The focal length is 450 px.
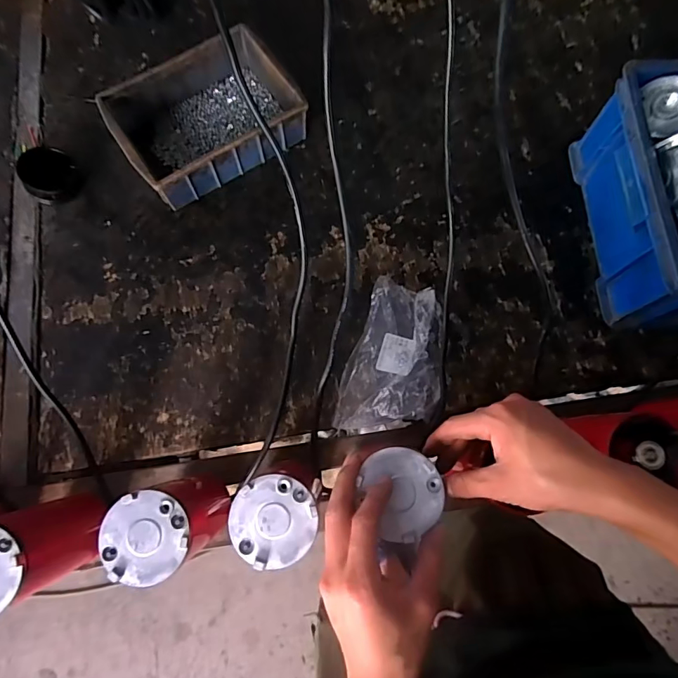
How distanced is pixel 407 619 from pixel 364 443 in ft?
0.835

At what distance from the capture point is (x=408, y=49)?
29.15 inches

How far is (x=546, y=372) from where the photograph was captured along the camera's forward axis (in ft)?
1.953

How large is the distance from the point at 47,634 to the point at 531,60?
1.733 meters

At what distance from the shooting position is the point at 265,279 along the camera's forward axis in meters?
0.629

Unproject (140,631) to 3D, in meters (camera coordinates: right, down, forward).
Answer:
(-0.546, 0.806, 1.246)

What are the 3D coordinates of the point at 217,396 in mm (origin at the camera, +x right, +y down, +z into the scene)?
(-157, 74, 584)

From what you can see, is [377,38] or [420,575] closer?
[420,575]

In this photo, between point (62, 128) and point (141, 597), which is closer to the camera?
point (62, 128)

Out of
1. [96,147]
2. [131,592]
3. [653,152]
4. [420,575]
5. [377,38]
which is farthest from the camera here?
[131,592]

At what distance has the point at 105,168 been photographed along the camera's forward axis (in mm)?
668

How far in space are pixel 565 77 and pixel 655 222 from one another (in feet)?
1.199

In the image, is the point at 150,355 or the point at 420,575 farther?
the point at 150,355

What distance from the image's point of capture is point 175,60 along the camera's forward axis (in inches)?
25.99

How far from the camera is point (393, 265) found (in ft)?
2.081

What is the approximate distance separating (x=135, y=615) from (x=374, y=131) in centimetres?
137.4

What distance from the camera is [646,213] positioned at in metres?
0.512

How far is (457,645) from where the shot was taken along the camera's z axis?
0.420 metres

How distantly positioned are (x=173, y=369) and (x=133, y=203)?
0.848 feet

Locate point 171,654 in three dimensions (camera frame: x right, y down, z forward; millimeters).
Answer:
(-444, 837, 1203)

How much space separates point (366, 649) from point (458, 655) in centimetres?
14.2

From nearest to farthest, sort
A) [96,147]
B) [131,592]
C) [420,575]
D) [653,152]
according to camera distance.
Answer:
1. [420,575]
2. [653,152]
3. [96,147]
4. [131,592]

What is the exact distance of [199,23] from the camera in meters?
0.769
